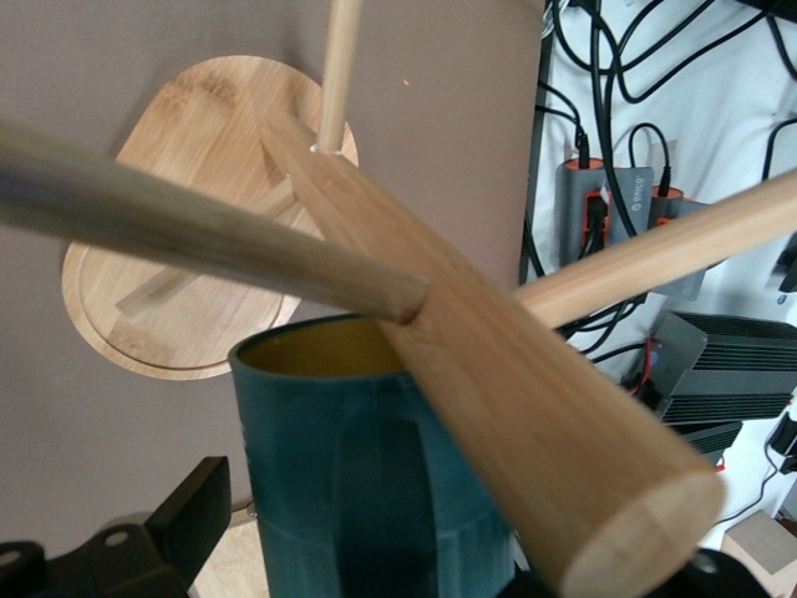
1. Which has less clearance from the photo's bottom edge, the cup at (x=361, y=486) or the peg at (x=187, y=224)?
the cup
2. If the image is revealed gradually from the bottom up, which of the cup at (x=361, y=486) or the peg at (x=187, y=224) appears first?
the cup
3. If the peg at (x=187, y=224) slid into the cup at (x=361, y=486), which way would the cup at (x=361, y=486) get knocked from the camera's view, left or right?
right
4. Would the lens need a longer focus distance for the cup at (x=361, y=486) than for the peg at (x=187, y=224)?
yes
